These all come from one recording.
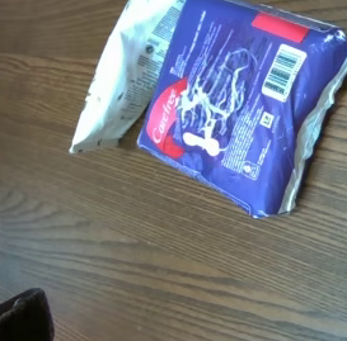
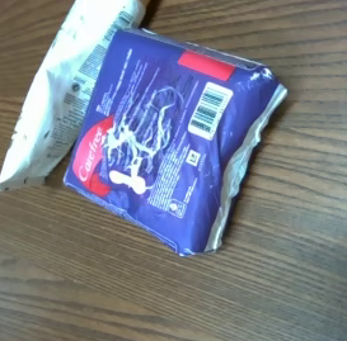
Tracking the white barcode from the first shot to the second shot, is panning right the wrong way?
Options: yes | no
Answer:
yes
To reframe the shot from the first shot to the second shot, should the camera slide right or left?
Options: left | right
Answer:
right
